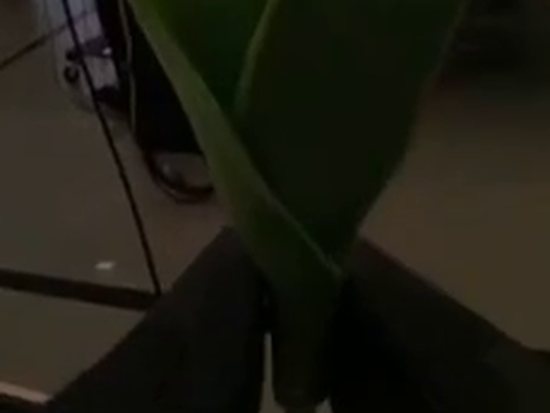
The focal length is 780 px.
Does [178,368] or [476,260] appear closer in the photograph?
[178,368]

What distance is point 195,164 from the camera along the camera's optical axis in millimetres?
2519

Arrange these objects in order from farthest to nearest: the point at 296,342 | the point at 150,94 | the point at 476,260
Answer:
the point at 150,94
the point at 476,260
the point at 296,342

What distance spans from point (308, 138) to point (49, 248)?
7.351 feet

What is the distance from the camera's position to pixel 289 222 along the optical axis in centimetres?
8.7

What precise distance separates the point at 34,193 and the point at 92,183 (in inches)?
7.65

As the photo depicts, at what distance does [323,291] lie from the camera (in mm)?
90

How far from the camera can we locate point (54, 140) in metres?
2.84

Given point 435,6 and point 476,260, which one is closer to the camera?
point 435,6

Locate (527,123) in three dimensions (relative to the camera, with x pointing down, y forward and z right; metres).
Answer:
(-0.267, 2.506, 0.789)

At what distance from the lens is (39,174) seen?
8.609 ft

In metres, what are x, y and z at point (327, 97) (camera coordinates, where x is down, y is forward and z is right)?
(-0.012, 0.083, 0.005)

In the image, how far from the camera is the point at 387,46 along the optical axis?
0.08 m

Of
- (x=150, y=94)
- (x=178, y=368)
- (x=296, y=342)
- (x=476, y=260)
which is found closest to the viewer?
(x=178, y=368)

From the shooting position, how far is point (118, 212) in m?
2.35

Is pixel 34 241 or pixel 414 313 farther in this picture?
pixel 34 241

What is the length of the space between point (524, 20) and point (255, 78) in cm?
340.6

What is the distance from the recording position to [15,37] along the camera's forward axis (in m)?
3.90

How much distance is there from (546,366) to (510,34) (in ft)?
10.75

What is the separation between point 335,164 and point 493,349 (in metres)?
0.03

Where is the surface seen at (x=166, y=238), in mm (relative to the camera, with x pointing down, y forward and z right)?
(88, 2212, -311)

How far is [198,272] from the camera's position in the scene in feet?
0.29
